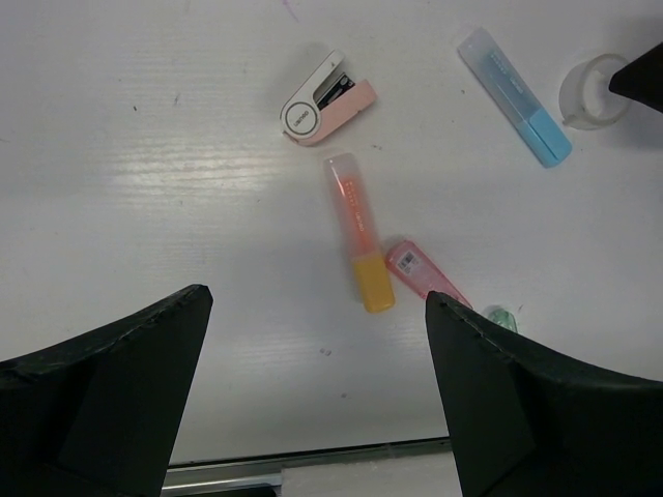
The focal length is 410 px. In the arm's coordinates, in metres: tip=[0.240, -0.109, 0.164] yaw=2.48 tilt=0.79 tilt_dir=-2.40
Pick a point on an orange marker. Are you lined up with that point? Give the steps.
Orange marker: at (342, 168)
Going straight down, the gripper lands at: (290, 252)
Gap right in the picture: about 0.036 m
Gap up in the picture: about 0.061 m
Picture right, in the arm's axes = (cos(yaw), sin(yaw)) = (cos(2.48), sin(2.48)) = (-0.789, 0.614)
Picture up, in the arm's axes = (-sin(yaw), cos(yaw)) = (-0.614, -0.789)
Move = gap right * picture right + gap up * picture up = 0.036 * (-0.789, 0.614) + 0.061 * (-0.614, -0.789) = (-0.066, -0.026) m
Goal = tip + move = (0.240, -0.109) + (-0.066, -0.026) = (0.174, -0.135) m
Length of the move = sqrt((-0.066)^2 + (-0.026)^2) = 0.071 m
Lined up (within 0.02 m)? 0.071 >= 0.02, so no
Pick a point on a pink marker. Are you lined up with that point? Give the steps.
Pink marker: at (408, 263)
Going straight down, the gripper lands at: (290, 252)
Gap right in the picture: about 0.086 m
Gap up in the picture: about -0.008 m
Picture right, in the arm's axes = (cos(yaw), sin(yaw)) = (cos(2.48), sin(2.48)) = (-0.789, 0.614)
Picture up, in the arm's axes = (-sin(yaw), cos(yaw)) = (-0.614, -0.789)
Move = gap right * picture right + gap up * picture up = 0.086 * (-0.789, 0.614) + (-0.008) * (-0.614, -0.789) = (-0.063, 0.059) m
Goal = tip + move = (0.240, -0.109) + (-0.063, 0.059) = (0.177, -0.050) m
Length of the move = sqrt((-0.063)^2 + 0.059^2) = 0.086 m
Lined up (within 0.02 m)? 0.086 >= 0.02, so no
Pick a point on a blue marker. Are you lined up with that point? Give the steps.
Blue marker: at (480, 51)
Going straight down, the gripper lands at: (290, 252)
Gap right in the picture: about 0.135 m
Gap up in the picture: about 0.146 m
Picture right, in the arm's axes = (cos(yaw), sin(yaw)) = (cos(2.48), sin(2.48)) = (-0.789, 0.614)
Picture up, in the arm's axes = (-sin(yaw), cos(yaw)) = (-0.614, -0.789)
Move = gap right * picture right + gap up * picture up = 0.135 * (-0.789, 0.614) + 0.146 * (-0.614, -0.789) = (-0.196, -0.032) m
Goal = tip + move = (0.240, -0.109) + (-0.196, -0.032) = (0.044, -0.141) m
Length of the move = sqrt((-0.196)^2 + (-0.032)^2) = 0.199 m
Lined up (within 0.02 m)? 0.199 >= 0.02, so no
